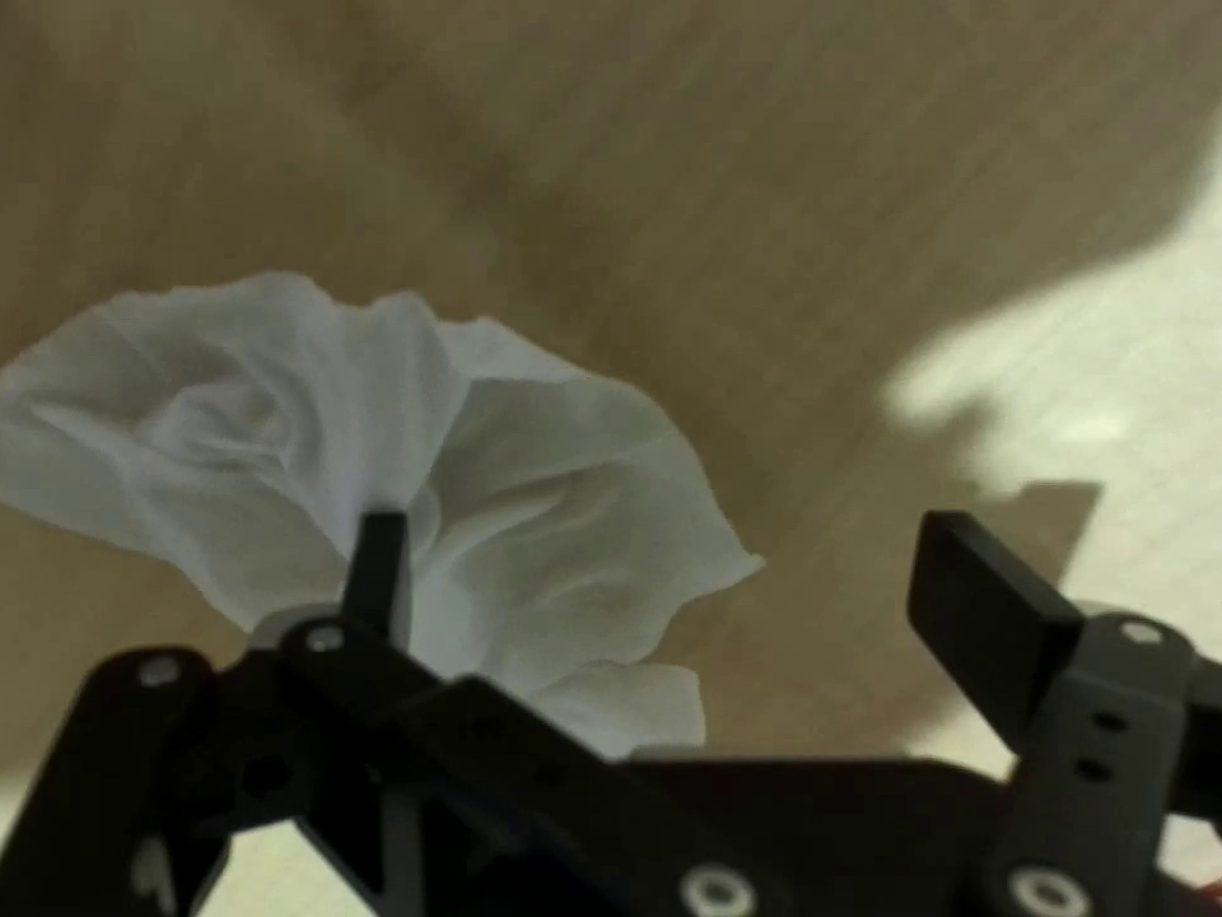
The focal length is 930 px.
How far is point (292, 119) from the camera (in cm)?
14.0
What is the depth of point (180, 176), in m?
0.146
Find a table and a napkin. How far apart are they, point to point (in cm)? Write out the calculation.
Table: at (1188, 381), depth ~ 16.0 cm
Napkin: at (500, 497), depth ~ 17.3 cm
Offset across the image ~ 11.9 cm
Depth offset = 17.3 - 16.0 = 1.3 cm
Distance = sqrt(offset across the image**2 + depth offset**2) = sqrt(11.9**2 + 1.3**2) = 12.0 cm
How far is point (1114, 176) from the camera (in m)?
0.140
